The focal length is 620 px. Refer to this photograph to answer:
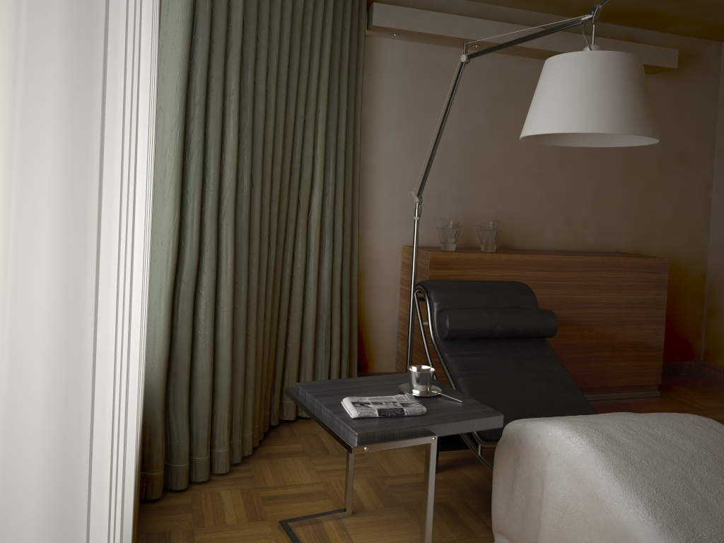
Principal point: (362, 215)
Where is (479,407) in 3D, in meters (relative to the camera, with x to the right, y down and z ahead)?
(0.38, 0.62, 2.02)

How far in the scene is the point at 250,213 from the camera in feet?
8.91

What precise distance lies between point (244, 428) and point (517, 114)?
2.62 m

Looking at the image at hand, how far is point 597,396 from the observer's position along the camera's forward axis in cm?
389

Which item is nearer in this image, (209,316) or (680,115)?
(209,316)

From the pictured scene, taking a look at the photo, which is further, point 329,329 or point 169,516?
point 329,329

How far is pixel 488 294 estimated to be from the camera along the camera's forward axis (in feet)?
9.73

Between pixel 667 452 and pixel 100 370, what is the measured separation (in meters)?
1.80

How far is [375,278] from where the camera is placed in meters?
3.87

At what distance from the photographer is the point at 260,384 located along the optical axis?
2.85 meters

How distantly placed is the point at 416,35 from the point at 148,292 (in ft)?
7.71

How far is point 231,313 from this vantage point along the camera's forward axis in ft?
8.40

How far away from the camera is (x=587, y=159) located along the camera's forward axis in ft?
14.1

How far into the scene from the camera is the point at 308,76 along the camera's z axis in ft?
10.3

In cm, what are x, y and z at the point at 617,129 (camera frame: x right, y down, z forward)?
(78, -26, 191)

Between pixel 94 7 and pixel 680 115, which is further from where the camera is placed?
pixel 680 115

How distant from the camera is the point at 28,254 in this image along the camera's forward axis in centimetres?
31

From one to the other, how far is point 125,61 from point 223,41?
2.06 meters

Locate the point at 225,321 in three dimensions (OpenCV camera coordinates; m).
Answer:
(-0.56, 0.43, 2.55)

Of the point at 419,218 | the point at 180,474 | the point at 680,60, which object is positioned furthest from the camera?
the point at 680,60

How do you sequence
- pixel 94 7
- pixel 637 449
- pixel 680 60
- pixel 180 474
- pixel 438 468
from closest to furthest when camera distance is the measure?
1. pixel 94 7
2. pixel 637 449
3. pixel 180 474
4. pixel 438 468
5. pixel 680 60

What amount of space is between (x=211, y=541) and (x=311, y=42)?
7.31 feet

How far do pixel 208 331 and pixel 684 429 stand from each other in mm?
1705
